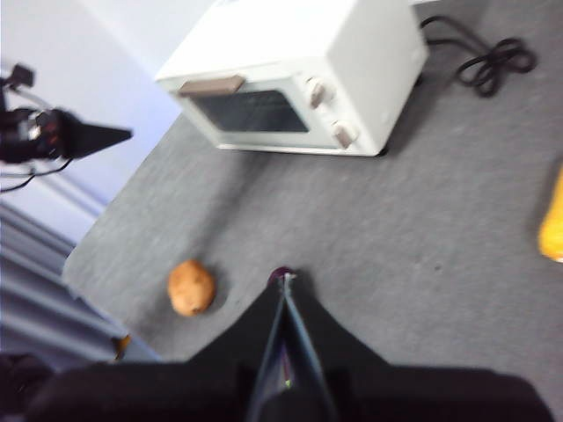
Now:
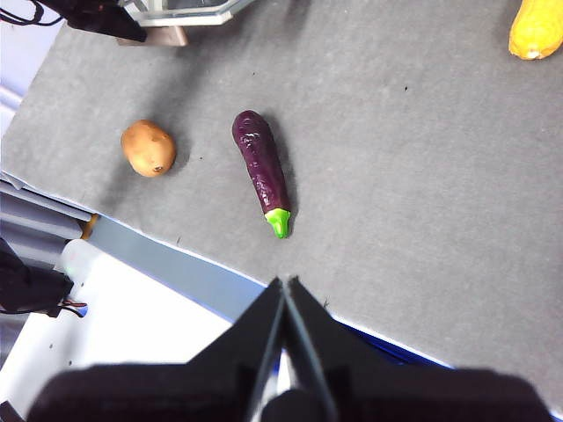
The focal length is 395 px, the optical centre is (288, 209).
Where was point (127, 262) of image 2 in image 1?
hidden
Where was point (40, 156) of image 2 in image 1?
[100, 274]
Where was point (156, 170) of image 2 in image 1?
[193, 310]
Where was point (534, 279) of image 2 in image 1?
out of view
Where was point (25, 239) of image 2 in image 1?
[73, 334]
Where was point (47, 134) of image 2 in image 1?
[110, 255]
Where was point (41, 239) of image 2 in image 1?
[88, 335]
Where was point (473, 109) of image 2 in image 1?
[505, 302]
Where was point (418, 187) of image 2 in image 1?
hidden
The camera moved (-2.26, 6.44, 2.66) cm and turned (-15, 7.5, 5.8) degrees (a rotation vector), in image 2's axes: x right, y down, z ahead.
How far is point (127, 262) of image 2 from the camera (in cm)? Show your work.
Same point in image 1: hidden, so can't triangulate
Depth by eye ~ 55.1 cm
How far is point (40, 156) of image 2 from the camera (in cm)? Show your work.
Same point in image 1: (100, 274)
Lens distortion: small
With the camera's turn undone = (100, 274) rotated by (15, -7.5, -5.8) degrees = (38, 193)
Shift in y = 193 - 156 = 37 px
Pixels from centre = 193 - 209 = -16 px
Depth = (focal length * move down - pixels from centre * move ahead) / shift = (395 * 6.44 - (-16) * 2.66) / 37 = (2543.8 - (-42.56)) / 37 = 2586.36 / 37 = 69.9 cm
